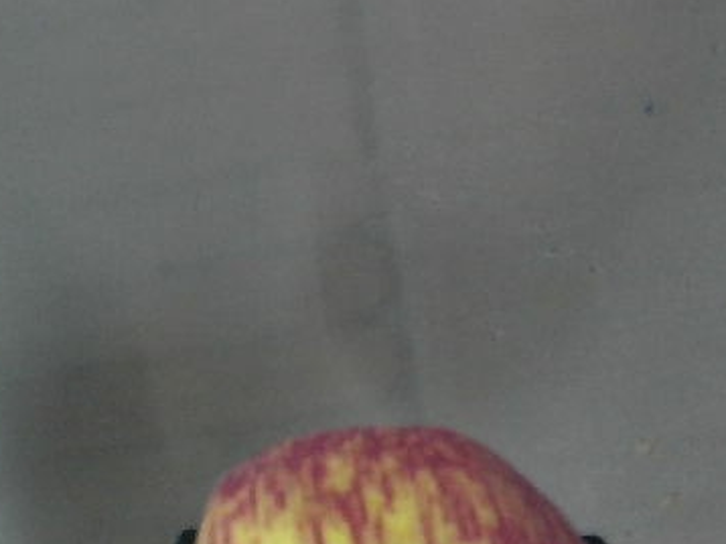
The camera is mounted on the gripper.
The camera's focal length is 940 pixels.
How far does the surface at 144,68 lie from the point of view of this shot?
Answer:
Around 17.1 cm
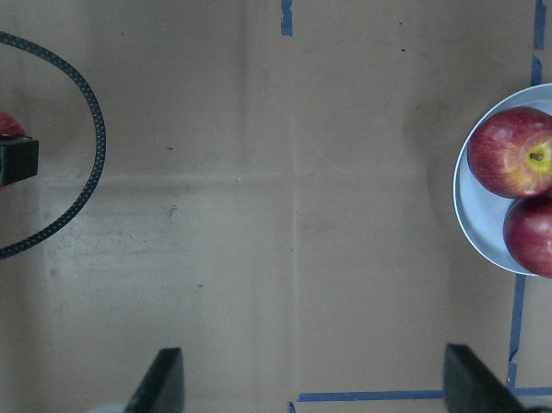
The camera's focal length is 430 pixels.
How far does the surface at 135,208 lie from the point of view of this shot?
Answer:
Around 42.0 cm
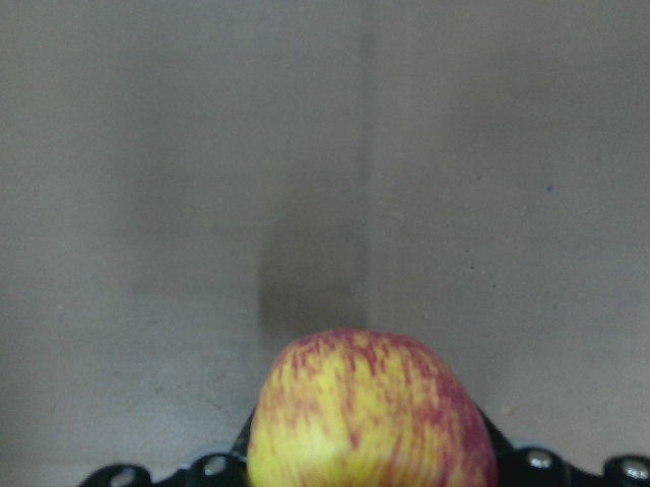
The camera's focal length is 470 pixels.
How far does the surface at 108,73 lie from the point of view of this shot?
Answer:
Around 15.0 cm
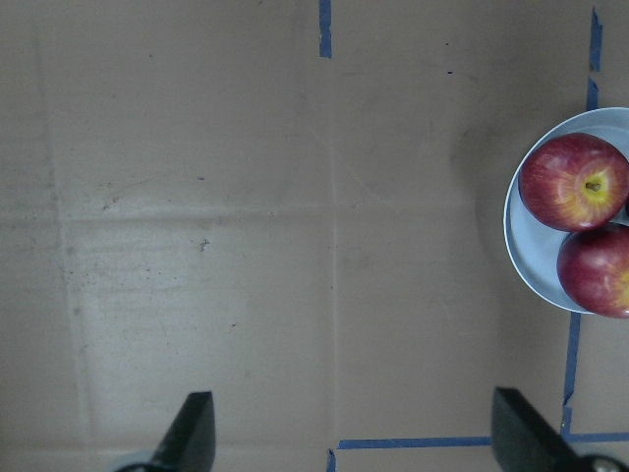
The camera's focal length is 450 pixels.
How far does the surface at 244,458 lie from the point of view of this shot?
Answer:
Around 45.6 cm
